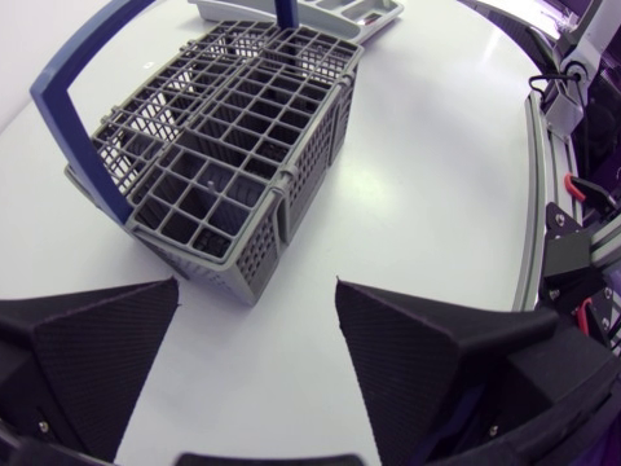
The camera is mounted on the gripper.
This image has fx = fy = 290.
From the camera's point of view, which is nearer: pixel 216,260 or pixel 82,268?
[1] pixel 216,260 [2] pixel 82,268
1
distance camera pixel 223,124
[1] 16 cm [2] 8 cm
1
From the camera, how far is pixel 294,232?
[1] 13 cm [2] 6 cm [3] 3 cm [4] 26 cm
4
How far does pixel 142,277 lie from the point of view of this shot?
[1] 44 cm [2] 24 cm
2
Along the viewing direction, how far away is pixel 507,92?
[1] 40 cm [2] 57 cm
1
